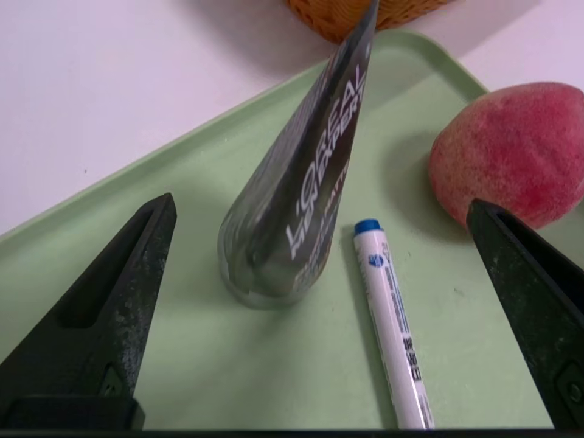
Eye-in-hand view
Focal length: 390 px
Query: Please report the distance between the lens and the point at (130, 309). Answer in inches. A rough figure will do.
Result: 3 inches
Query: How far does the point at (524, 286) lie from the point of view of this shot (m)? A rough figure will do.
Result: 0.09 meters
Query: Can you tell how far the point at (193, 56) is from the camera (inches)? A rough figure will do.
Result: 10 inches
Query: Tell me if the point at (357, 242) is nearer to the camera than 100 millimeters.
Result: No
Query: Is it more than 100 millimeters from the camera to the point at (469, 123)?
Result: Yes
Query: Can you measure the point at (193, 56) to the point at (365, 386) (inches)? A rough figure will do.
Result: 8 inches
